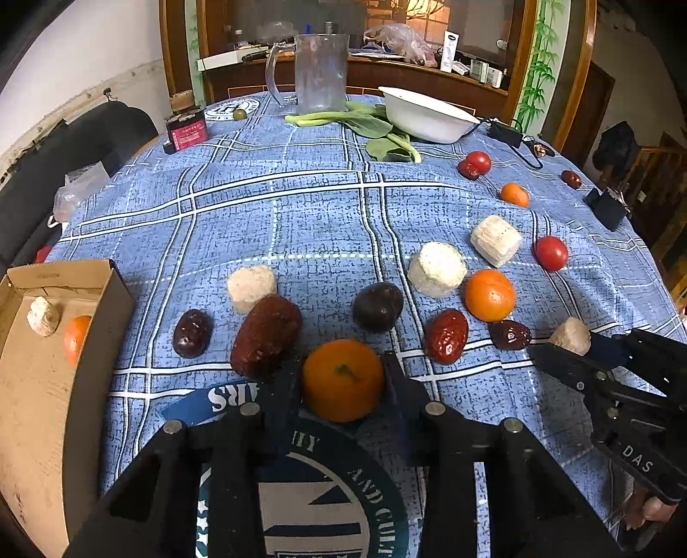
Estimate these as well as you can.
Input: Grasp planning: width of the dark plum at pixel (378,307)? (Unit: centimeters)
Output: 2.7 centimeters
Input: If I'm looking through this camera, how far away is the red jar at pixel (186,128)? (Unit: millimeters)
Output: 258 millimeters
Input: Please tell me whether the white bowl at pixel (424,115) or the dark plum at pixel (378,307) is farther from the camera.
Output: the white bowl
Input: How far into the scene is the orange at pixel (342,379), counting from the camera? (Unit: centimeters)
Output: 9.7 centimeters
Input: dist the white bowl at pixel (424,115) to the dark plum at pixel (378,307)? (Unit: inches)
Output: 10.9 inches
